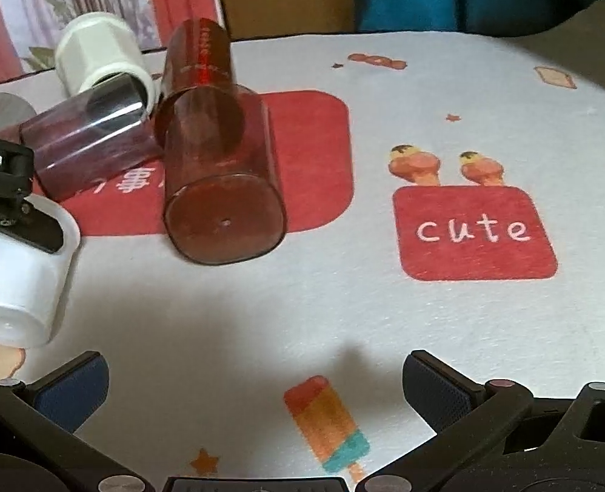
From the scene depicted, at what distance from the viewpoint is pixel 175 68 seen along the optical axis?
31.1 centimetres

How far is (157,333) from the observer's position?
8.30 inches

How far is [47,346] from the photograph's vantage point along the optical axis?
20.7 centimetres

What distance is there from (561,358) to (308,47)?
1.262 ft

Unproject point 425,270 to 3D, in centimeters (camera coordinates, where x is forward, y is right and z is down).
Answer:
(22.6, 6.3, 1.3)

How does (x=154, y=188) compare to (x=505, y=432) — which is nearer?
(x=505, y=432)

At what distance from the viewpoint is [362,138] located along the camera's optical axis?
313 millimetres

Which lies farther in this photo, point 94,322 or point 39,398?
point 94,322

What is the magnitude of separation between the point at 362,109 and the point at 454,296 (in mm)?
186

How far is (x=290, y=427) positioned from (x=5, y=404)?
0.12 metres

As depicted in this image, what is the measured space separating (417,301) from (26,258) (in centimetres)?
18.9

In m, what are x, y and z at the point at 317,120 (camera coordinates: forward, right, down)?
(0.336, 0.013, -0.095)

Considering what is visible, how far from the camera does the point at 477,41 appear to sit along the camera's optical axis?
43.8 centimetres

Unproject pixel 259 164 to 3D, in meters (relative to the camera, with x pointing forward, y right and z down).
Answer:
(0.212, -0.020, -0.038)

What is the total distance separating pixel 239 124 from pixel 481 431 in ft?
0.65

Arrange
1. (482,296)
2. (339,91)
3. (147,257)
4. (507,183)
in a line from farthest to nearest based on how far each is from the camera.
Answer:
(339,91)
(507,183)
(147,257)
(482,296)

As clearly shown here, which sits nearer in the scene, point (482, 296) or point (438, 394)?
point (438, 394)

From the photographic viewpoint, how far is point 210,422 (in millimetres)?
177

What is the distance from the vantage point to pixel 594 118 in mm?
322

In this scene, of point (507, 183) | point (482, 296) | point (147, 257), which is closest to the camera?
point (482, 296)

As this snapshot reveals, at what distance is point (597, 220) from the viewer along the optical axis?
9.45 inches

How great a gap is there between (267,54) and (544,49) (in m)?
0.31

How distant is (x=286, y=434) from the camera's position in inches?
6.79
